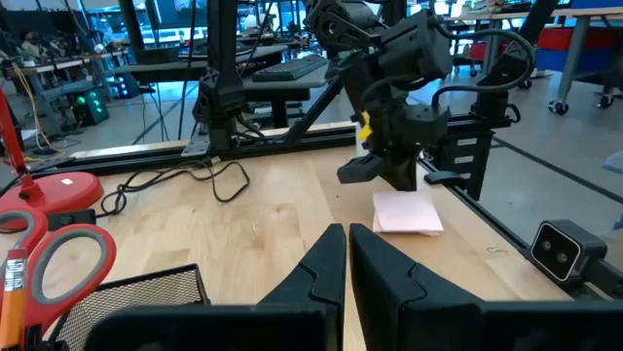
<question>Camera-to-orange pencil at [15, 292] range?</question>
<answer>157 millimetres.</answer>
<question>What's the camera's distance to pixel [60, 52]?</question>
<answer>4065 millimetres.</answer>
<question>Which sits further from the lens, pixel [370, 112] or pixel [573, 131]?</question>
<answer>Pixel [573, 131].</answer>
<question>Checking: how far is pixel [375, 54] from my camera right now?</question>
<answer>361 millimetres.</answer>
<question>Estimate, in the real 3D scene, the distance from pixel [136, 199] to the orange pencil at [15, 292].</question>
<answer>396 millimetres.</answer>
